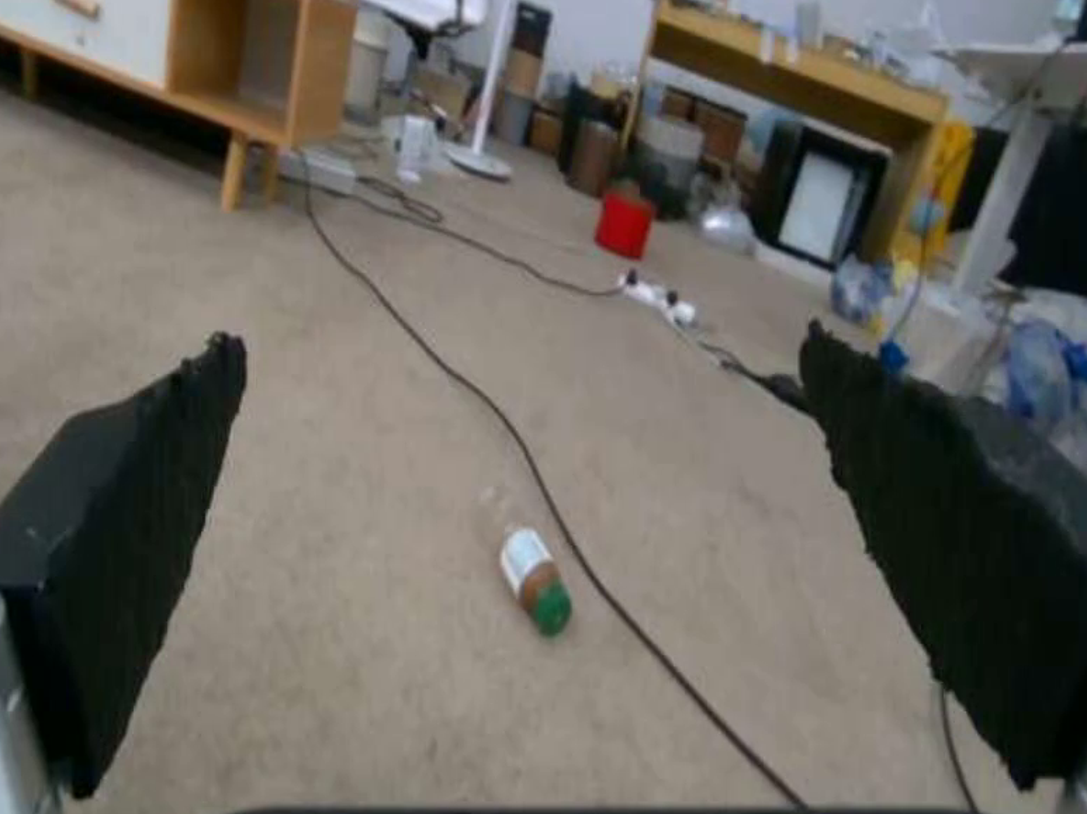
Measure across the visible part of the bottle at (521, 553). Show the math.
Physical size ≈ 16.2 cm
Edge pixels: (488, 491), (562, 630)
Size in the image = sqrt((562 - 488)^2 + (630 - 491)^2) = 157 px
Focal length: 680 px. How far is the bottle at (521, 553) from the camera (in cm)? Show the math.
Distance from the camera = focal length * physical size / size in the image = 680 * 16.2 / 157 = 70.2 cm
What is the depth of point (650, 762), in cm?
59.9
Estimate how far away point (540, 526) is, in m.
0.848
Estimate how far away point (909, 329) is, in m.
1.575
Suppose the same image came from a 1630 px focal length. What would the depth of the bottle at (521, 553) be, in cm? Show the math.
Distance from the camera = focal length * physical size / size in the image = 1630 * 16.2 / 157 = 168.2 cm
